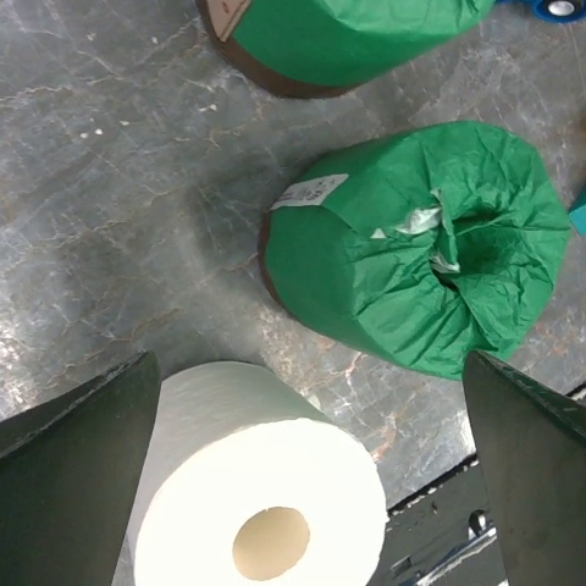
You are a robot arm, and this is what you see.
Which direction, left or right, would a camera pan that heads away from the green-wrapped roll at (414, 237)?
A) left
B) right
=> A)
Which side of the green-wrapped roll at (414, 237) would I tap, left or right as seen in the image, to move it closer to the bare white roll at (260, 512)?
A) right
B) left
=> A)
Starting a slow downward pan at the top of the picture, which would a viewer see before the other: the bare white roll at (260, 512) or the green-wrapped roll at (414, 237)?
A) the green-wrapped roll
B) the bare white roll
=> A)
